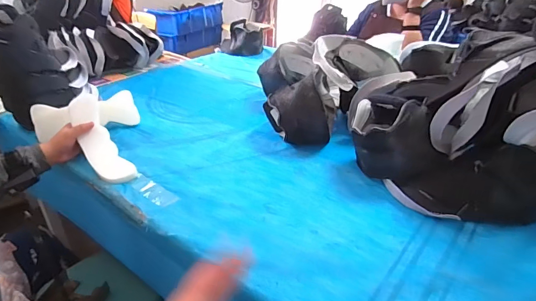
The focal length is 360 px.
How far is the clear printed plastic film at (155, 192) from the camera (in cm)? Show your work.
Edge pixels: (134, 180), (171, 203)
Actual size: about 9.4 cm
Size in pixels = sqrt((171 - 134)^2 + (203 - 180)^2) = 44 px
Distance = focal length * actual size / size in pixels = 360 * 9.4 / 44 = 76.9 cm
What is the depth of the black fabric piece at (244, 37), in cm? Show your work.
Edge pixels: (219, 45), (263, 44)
Actual size: about 20.7 cm
Size in pixels = sqrt((263 - 219)^2 + (45 - 44)^2) = 44 px
Distance = focal length * actual size / size in pixels = 360 * 20.7 / 44 = 169.4 cm
